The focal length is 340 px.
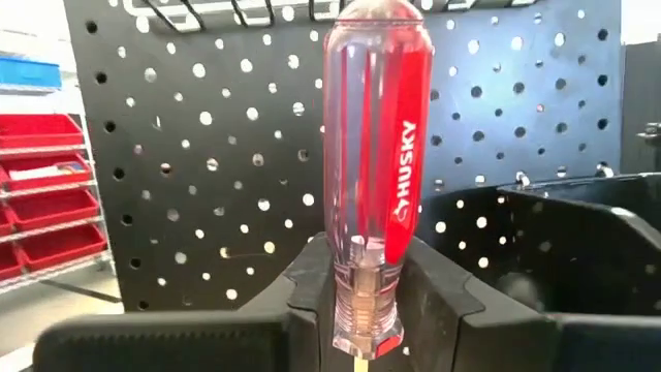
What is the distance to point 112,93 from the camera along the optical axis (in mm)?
178

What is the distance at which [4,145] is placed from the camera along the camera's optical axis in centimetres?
252.0

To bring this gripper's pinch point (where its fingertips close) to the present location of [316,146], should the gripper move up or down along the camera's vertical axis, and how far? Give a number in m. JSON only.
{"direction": "up", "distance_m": 0.042}

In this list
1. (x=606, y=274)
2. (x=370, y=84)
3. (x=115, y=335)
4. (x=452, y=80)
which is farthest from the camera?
(x=452, y=80)

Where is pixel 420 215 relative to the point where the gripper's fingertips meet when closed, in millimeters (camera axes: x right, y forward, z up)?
(41, 84, 2)

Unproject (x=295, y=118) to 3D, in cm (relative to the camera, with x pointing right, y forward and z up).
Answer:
(-2.0, 18.5, 3.8)

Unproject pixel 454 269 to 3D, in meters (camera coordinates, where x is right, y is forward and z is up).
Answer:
(0.029, 0.078, -0.019)

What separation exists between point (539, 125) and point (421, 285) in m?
0.163

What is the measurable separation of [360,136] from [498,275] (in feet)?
0.563

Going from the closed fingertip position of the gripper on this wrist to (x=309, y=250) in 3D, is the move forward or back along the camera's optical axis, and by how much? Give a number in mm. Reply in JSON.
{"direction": "back", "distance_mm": 20}

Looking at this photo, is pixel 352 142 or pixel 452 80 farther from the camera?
pixel 452 80

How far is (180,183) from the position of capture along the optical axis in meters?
0.186

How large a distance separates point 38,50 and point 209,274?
4.050 metres

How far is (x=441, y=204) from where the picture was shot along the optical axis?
19.3 centimetres

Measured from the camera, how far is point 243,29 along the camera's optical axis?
0.177 metres

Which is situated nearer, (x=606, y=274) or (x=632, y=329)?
(x=632, y=329)

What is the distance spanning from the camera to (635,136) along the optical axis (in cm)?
217.8

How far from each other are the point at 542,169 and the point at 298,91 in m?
0.148

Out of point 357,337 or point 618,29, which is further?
point 618,29

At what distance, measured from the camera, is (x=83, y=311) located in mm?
2371

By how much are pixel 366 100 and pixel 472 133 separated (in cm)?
14.2

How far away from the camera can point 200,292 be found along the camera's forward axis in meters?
0.194

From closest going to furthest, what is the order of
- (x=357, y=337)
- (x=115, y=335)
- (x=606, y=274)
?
(x=115, y=335)
(x=357, y=337)
(x=606, y=274)

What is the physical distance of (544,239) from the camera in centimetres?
15.0

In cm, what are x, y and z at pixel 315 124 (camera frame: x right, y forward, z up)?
(-0.9, 18.6, 3.5)

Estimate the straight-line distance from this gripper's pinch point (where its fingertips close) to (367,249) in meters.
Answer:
0.030

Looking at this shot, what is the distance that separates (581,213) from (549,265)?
1.29 inches
